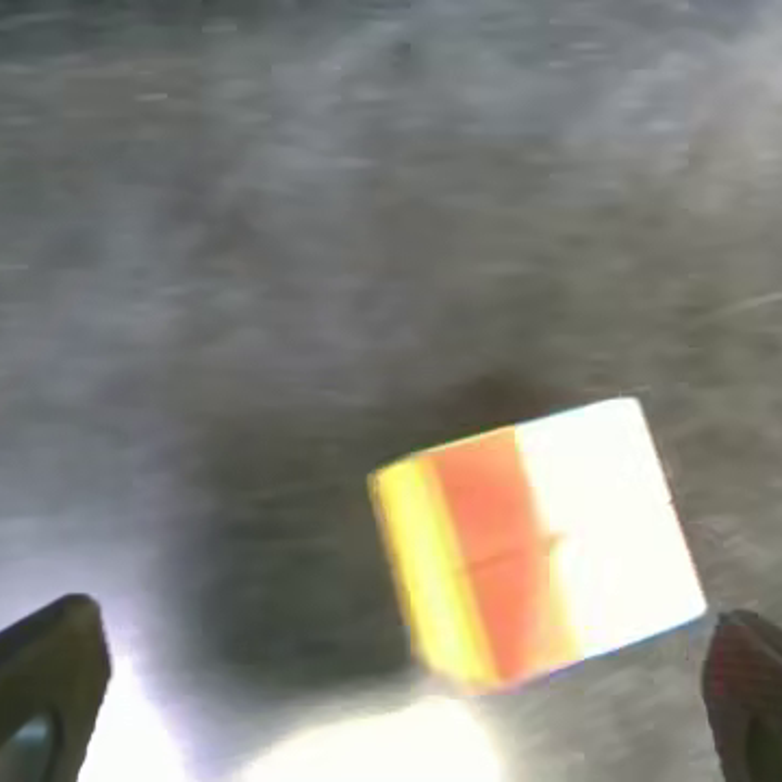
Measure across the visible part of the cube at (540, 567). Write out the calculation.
True span ≈ 5.1 cm
Edge pixels: (495, 431), (572, 663)
Apparent span = √((572 − 495)² + (663 − 431)²) = 244 px
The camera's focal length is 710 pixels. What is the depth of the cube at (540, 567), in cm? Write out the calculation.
Depth = focal length × true span ÷ apparent span = 710 × 5.1 ÷ 244 = 14.8 cm
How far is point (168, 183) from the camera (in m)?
0.20
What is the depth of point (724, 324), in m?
0.23
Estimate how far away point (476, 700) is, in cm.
18.9
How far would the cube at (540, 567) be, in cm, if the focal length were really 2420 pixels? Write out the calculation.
Depth = focal length × true span ÷ apparent span = 2420 × 5.1 ÷ 244 = 50.6 cm
